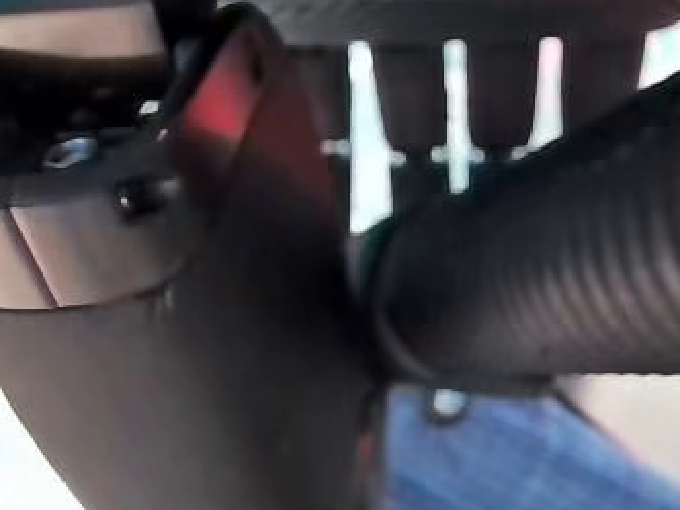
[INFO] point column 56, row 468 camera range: 7.8 cm
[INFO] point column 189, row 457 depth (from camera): 7.5 cm
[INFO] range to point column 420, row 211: 8.7 cm
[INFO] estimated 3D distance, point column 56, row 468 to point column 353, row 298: 4.1 cm
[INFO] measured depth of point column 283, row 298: 7.3 cm
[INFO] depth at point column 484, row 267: 7.5 cm
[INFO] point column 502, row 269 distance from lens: 7.3 cm
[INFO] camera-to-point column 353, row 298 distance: 8.7 cm
